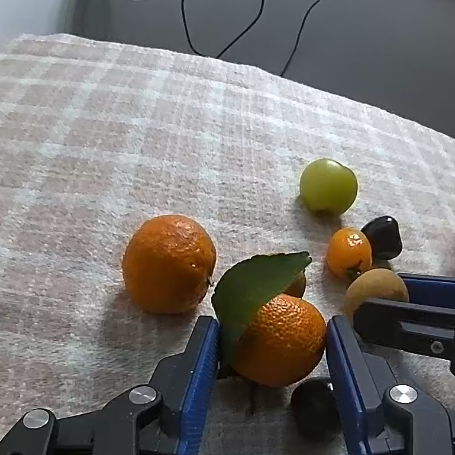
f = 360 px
Query: For the small orange fruit at pixel (x=169, y=257) to reach the location of the dark fruit at pixel (x=383, y=232), what distances along the camera's left/right, up/down and forward/back are needed? (Unit: centimeters) Round it. Positive means left and down and forward.
Result: (-10, -1, 7)
Query: Given a maximum jaw aperture of 7.8 centimetres, is the green fruit at pixel (x=327, y=184) narrow enough to be grasped between the jaws? Yes or no?
Result: Yes
Query: The green fruit at pixel (x=327, y=184) needs to end up where the dark fruit at pixel (x=383, y=232) is; how far left/right, up/down and forward/back should it go by the camera's axes? (Unit: centimeters) Round it. Use signs: + is left and down and forward.
Result: (-3, 3, -1)
